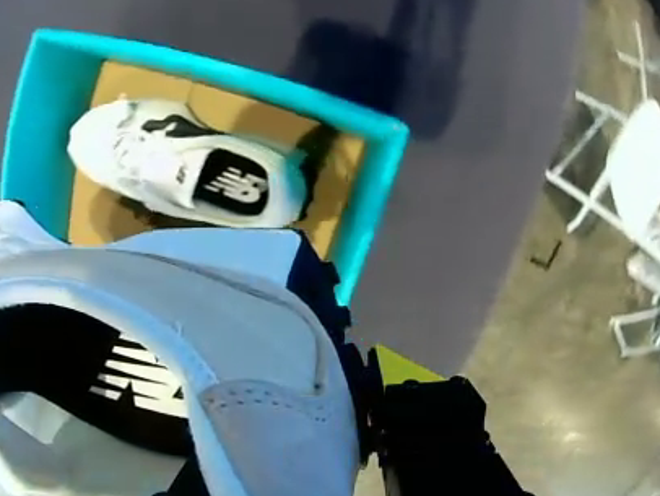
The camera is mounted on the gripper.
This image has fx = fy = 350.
<question>Depth check: which is nearer the camera, point (537, 295) or point (454, 166)?
A: point (537, 295) B: point (454, 166)</question>
<answer>B</answer>
<question>How far is point (511, 100) from me, looking through this camera?
A: 35.5 cm B: 76.9 cm C: 16.4 cm</question>
<answer>A</answer>
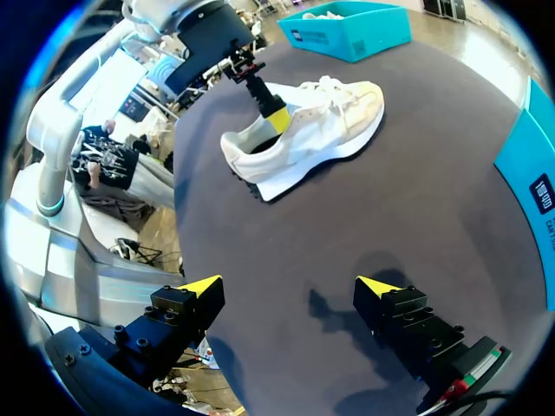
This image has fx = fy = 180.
<question>Depth check: which is nearer the camera, point (388, 122) or the shoe at (321, 121)?
A: point (388, 122) B: the shoe at (321, 121)</question>
<answer>B</answer>
<question>How far is point (264, 282) from me, looking through this camera?
A: 27.3 cm B: 16.2 cm</question>
<answer>A</answer>
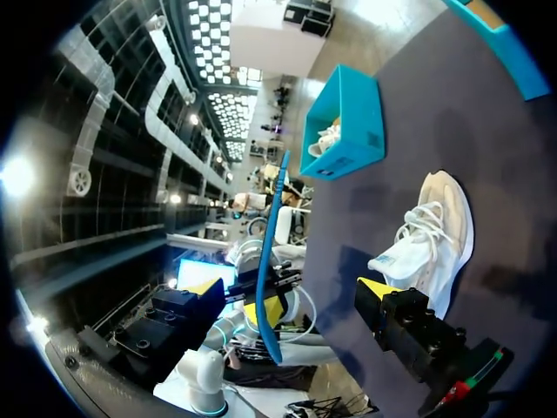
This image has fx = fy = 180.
<question>Depth check: which is nearer the camera, point (253, 138) or the teal cardboard shoebox at (350, 122)?
A: the teal cardboard shoebox at (350, 122) B: point (253, 138)</question>
<answer>A</answer>
<question>How far is the sneaker at (431, 230) from me, looking through this camera?
A: 29.1 cm B: 43.0 cm C: 13.3 cm D: 19.7 cm</question>
<answer>D</answer>
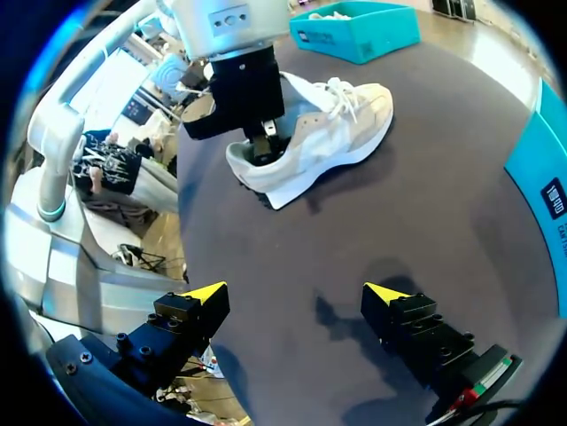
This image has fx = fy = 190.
<question>Depth check: which is nearer the camera, the shoe at (324, 134) or point (213, 306)?
A: point (213, 306) B: the shoe at (324, 134)</question>
<answer>A</answer>
<question>How far is point (170, 271) from me, looking through this camera?
A: 166.6 cm B: 62.7 cm C: 38.5 cm D: 102.2 cm</question>
<answer>A</answer>
